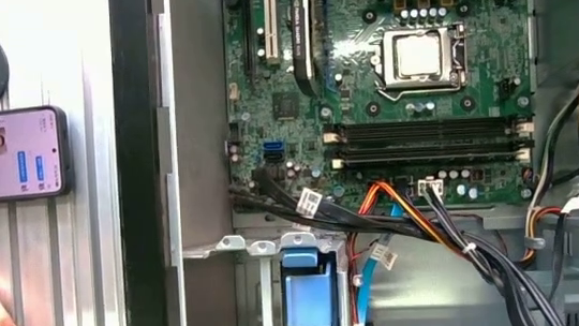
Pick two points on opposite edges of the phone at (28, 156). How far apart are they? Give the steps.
True span ~ 7.9 cm
Edge pixels: (24, 109), (32, 197)
Apparent span = sqrt((32 - 24)**2 + (197 - 109)**2) = 88 px
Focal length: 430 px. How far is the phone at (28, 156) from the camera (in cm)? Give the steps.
Depth = focal length * true span / apparent span = 430 * 7.9 / 88 = 38.6 cm
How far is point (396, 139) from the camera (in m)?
0.337
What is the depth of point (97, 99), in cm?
37.6
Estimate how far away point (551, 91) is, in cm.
34.5
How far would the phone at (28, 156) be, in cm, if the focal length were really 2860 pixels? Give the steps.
Depth = focal length * true span / apparent span = 2860 * 7.9 / 88 = 256.8 cm
